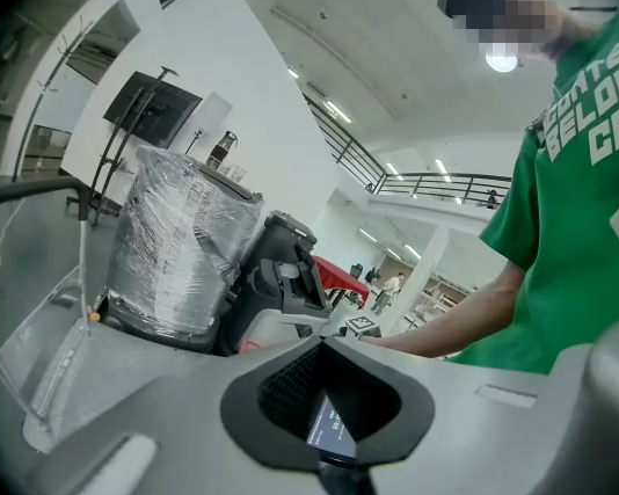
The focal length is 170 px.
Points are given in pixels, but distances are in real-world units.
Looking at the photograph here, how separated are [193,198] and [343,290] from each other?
2103 mm

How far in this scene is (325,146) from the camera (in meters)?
2.345

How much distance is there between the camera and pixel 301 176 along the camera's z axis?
236.5 centimetres

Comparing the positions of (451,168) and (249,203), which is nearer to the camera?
(249,203)

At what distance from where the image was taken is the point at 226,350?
3.241 feet

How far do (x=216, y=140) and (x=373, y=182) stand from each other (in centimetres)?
436.9

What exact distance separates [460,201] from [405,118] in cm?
373.1

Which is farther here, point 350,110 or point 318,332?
point 350,110

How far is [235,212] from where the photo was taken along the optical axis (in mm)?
804

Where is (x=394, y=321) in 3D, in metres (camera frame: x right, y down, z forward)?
(1.451, 1.286, 2.656)

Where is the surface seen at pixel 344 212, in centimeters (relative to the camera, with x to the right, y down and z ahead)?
(121.3, -121.4, 589.8)

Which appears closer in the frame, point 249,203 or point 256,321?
point 249,203

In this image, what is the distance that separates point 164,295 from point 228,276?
1.135ft

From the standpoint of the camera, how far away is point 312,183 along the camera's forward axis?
2.450 metres

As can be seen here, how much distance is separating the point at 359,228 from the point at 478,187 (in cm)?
420.5

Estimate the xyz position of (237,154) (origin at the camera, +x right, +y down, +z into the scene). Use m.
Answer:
(-0.913, -1.149, 1.976)

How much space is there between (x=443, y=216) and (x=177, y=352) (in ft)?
12.503

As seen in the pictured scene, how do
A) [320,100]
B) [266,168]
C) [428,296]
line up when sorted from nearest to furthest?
[266,168], [428,296], [320,100]

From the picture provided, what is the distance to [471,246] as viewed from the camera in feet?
9.499

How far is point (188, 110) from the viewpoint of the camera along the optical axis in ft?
4.533

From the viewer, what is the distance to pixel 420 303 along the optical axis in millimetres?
2736

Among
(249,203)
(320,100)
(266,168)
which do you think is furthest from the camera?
(320,100)

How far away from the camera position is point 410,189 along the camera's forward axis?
4171mm
